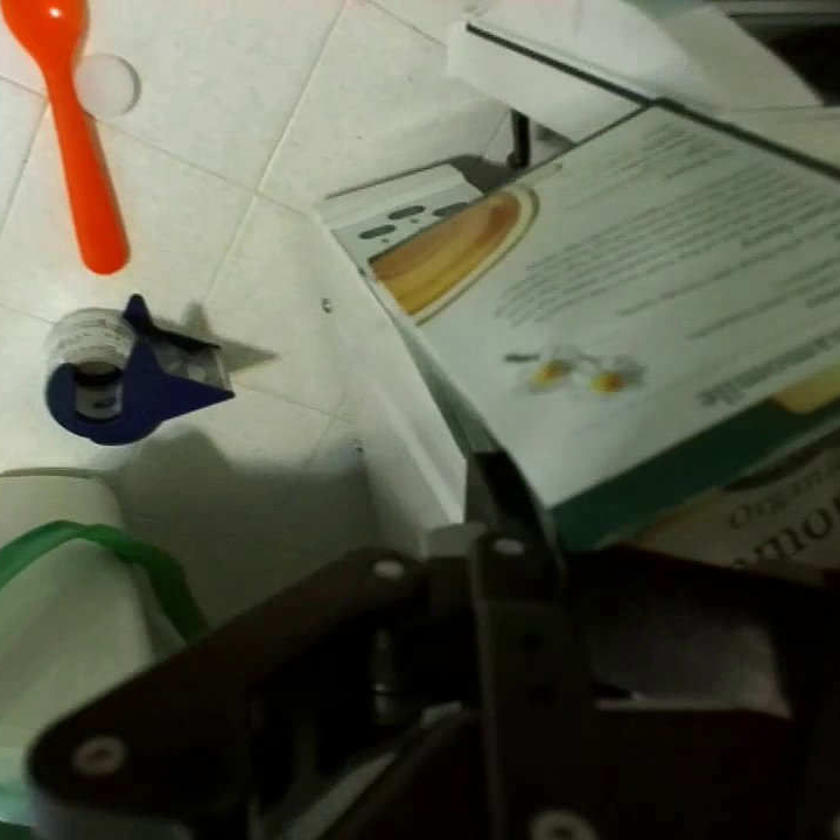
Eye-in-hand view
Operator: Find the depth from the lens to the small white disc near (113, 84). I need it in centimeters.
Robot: Its depth is about 40.1 centimeters.
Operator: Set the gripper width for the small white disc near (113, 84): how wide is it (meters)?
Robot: Probably around 0.029 meters.
